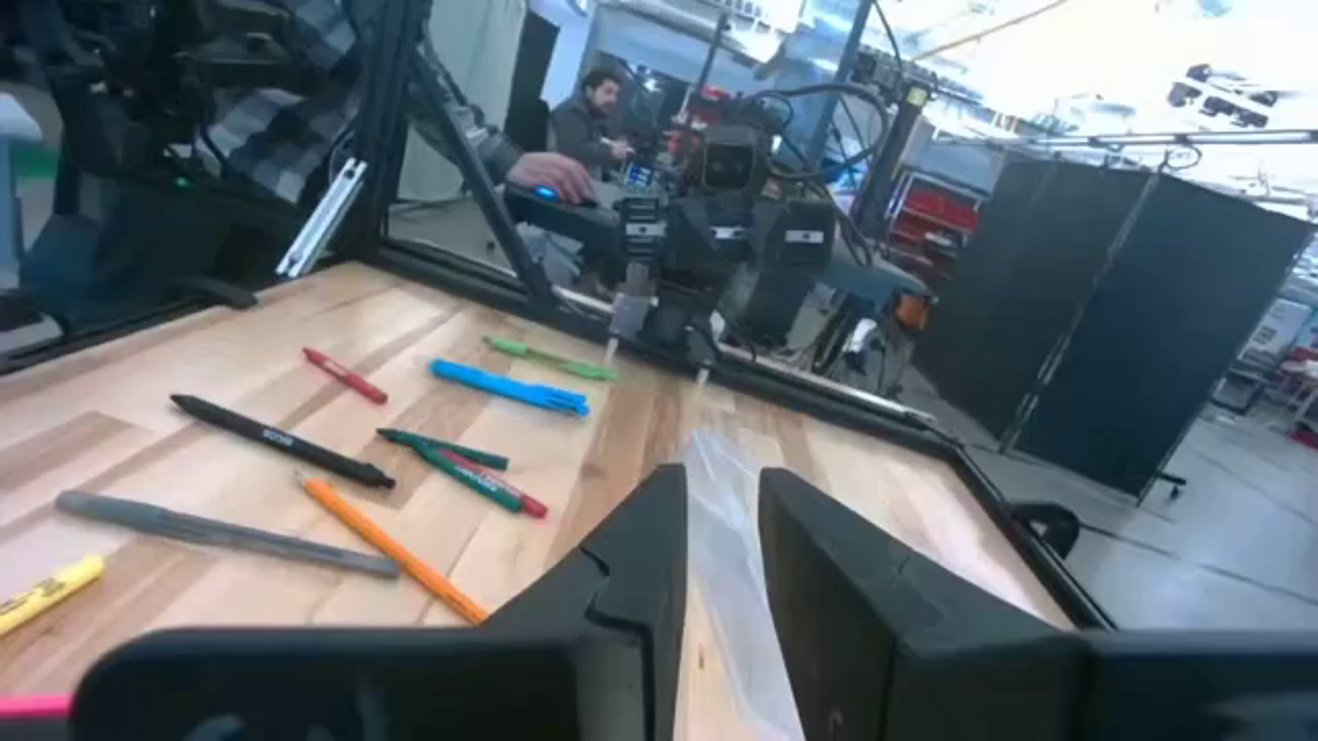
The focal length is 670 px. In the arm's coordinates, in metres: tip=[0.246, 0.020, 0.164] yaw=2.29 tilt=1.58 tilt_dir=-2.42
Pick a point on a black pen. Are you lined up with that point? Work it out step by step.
Black pen: pixel (198, 408)
Going straight down, the gripper lands: below the picture
Offset right in the picture ≈ -0.231 m
Offset up in the picture ≈ 0.267 m
Picture right, in the arm's axes = (cos(yaw), sin(yaw)) = (cos(2.29), sin(2.29)) = (-0.659, 0.752)
Picture up, in the arm's axes = (-sin(yaw), cos(yaw)) = (-0.752, -0.659)
Move = offset right * picture right + offset up * picture up = -0.231 * (-0.659, 0.752) + 0.267 * (-0.752, -0.659) = (-0.049, -0.350) m
New position = tip + move = (0.246, 0.020) + (-0.049, -0.350) = (0.197, -0.330) m
Length of the move = sqrt((-0.049)^2 + (-0.350)^2) = 0.353 m
Lined up (within 0.02 m)? 0.353 >= 0.02, so no
